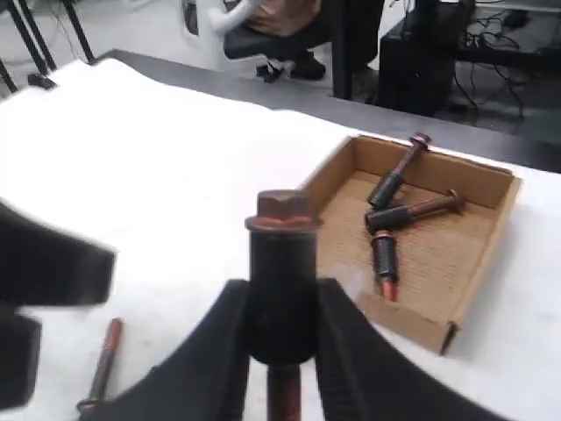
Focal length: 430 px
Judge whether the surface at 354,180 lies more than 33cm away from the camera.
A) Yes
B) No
A

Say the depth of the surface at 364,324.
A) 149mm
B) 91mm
B

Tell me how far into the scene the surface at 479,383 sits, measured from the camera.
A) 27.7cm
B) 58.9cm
A

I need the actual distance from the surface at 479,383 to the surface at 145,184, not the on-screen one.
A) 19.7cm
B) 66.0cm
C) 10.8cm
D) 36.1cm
D

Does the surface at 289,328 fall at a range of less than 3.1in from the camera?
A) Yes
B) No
B

